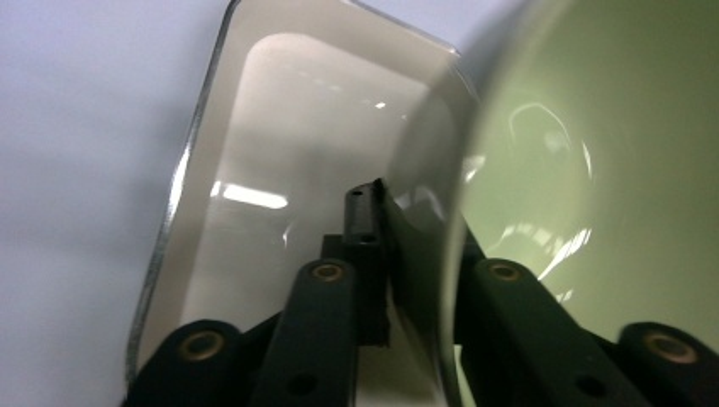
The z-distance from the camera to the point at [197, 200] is 4 inches.
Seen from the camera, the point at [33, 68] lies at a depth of 4 inches.
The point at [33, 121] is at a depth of 4 inches.
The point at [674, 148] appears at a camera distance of 5 inches.
